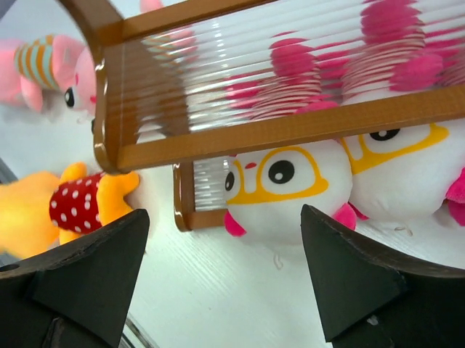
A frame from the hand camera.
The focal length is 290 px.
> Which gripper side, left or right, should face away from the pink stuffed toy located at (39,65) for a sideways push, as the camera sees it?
Right.
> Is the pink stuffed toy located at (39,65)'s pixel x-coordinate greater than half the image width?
No.
